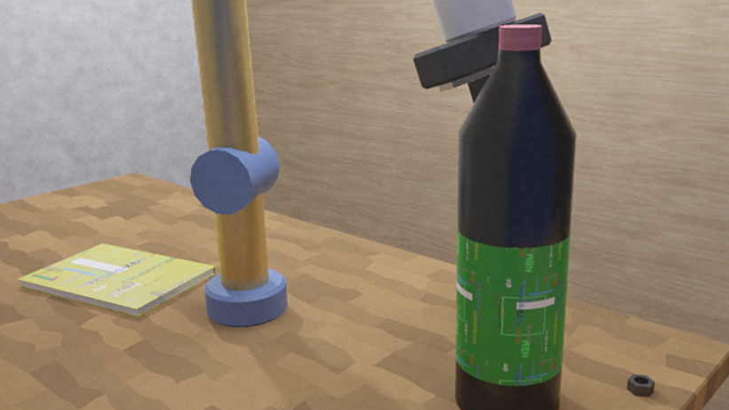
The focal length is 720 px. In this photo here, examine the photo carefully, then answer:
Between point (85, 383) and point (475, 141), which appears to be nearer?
point (475, 141)

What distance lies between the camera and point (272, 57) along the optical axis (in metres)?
1.465

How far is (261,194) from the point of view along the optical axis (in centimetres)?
75.6

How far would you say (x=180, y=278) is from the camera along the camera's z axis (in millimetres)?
863

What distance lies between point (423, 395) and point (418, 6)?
2.452 feet

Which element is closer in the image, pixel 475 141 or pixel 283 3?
pixel 475 141

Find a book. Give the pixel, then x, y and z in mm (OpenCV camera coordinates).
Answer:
(118, 279), at (-295, 89, 866)

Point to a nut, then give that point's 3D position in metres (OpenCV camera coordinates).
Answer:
[641,385], at (0.235, 0.154, 0.616)

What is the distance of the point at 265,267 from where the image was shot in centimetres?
77.5

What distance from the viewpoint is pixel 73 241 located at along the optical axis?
40.40 inches

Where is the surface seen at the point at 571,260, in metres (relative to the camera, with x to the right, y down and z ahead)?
(0.318, 0.086, 1.113)

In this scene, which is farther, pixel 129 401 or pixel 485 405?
pixel 129 401

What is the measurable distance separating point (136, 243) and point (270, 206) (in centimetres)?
58.9

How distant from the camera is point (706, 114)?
36.54 inches

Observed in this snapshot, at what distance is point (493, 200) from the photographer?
527 millimetres

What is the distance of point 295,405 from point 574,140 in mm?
318

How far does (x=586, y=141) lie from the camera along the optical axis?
104.8cm

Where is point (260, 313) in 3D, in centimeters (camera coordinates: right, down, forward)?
(-10.8, 11.4, 75.7)

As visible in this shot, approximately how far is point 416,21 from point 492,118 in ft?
2.375

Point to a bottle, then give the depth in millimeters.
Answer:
(513, 241), 530 millimeters
